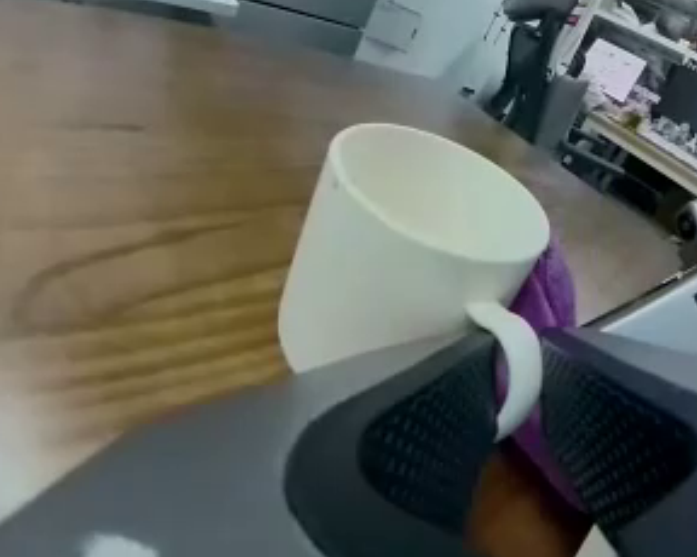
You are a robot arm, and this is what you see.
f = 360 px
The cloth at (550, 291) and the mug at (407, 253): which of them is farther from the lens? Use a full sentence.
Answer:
From the camera's viewpoint, the farther of the cloth at (550, 291) and the mug at (407, 253) is the cloth.
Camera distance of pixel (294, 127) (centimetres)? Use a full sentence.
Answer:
Pixel (294, 127) is at a depth of 33.2 cm.
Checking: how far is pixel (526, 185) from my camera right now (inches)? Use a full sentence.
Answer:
From the lens, pixel (526, 185) is about 15.8 in away.
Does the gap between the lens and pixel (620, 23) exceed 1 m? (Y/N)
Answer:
Y
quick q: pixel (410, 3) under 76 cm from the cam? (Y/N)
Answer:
N
